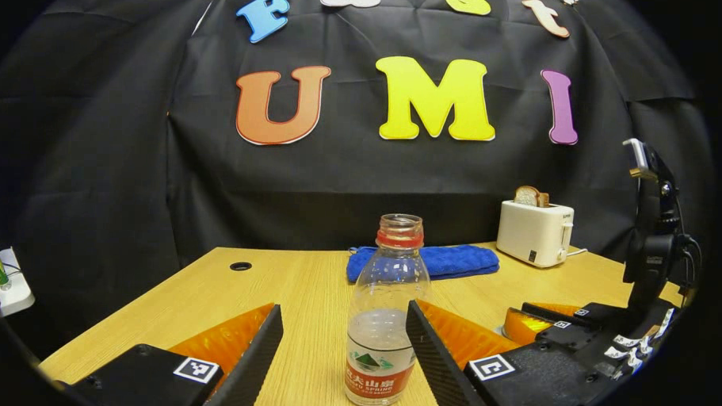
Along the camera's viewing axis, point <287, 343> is 0.263 m out.
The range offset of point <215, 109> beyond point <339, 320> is 0.283 m.
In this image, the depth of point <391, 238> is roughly 0.150 m.
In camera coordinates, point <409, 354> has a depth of 0.147 m.
